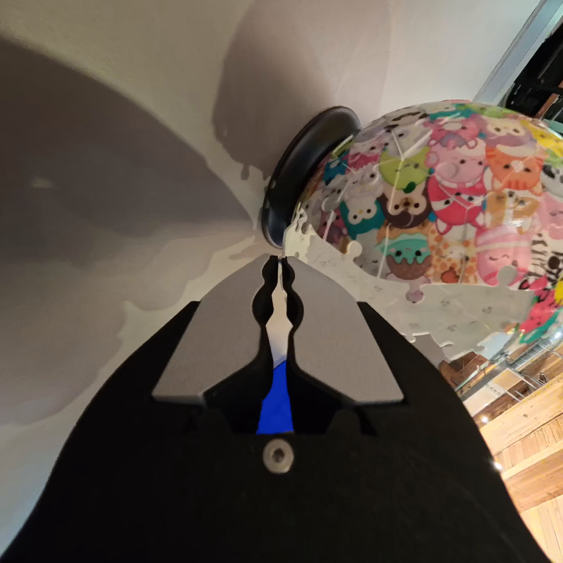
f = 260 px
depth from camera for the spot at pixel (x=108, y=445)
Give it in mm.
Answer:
roughly 54 mm
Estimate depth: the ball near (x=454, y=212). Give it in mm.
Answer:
roughly 79 mm
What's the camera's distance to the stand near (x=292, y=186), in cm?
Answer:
roughly 13.6 cm
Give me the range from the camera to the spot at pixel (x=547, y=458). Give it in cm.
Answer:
roughly 304.1 cm
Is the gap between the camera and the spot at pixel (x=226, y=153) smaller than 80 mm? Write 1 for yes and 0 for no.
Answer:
0
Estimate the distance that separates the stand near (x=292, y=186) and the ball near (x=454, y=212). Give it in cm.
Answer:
roughly 8.0 cm
